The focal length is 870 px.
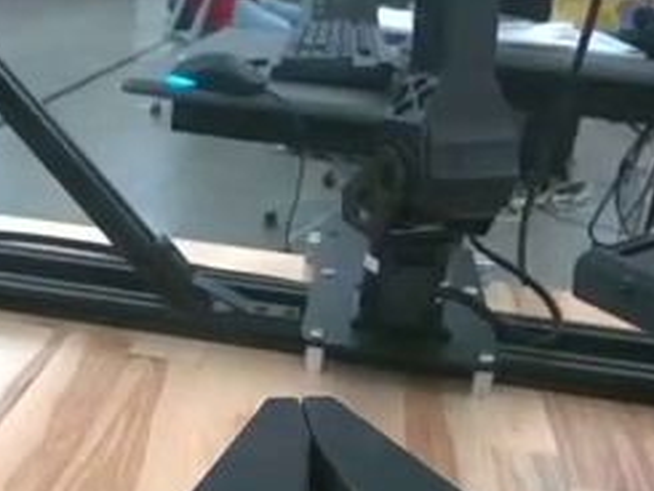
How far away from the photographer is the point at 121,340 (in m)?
0.56

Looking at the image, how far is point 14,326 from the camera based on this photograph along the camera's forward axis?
55.4 centimetres

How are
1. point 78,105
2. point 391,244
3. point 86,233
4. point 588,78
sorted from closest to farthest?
point 391,244
point 86,233
point 588,78
point 78,105

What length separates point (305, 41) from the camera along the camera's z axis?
4.034ft

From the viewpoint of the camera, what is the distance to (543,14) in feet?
3.98

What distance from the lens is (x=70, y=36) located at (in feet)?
14.22

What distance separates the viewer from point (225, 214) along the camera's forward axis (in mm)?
2968

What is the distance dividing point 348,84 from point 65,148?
634 mm

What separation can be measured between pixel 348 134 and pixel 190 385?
1.812 feet

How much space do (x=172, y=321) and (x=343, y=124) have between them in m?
0.49

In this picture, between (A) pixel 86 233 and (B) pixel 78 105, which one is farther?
(B) pixel 78 105

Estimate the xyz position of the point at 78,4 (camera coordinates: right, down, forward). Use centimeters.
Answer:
(-137.9, -133.5, 469.8)

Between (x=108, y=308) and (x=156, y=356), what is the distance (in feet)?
0.18

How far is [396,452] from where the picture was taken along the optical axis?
87 mm

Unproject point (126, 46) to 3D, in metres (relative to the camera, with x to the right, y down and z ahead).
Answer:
(-1.019, -1.003, 4.317)

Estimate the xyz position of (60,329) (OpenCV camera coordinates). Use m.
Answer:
(-0.179, 0.056, 0.559)

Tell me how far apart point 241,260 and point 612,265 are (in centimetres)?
40.4

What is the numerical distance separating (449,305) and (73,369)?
0.837ft

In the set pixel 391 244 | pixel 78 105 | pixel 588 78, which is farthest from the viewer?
pixel 78 105

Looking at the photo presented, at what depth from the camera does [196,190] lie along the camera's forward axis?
315.8 centimetres

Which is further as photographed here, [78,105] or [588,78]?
[78,105]

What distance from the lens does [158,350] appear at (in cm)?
55.0
